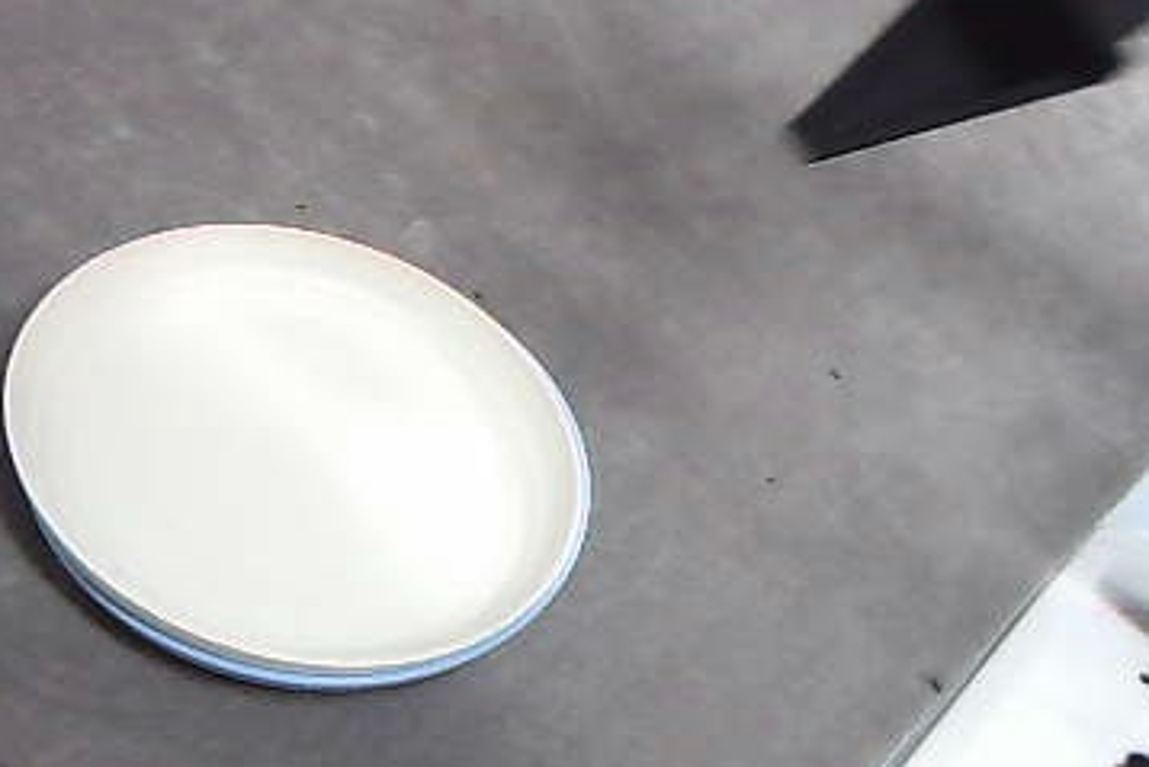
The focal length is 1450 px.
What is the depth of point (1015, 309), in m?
0.731
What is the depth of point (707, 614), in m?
0.550
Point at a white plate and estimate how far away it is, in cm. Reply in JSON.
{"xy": [284, 450], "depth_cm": 53.3}
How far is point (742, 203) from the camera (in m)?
0.725
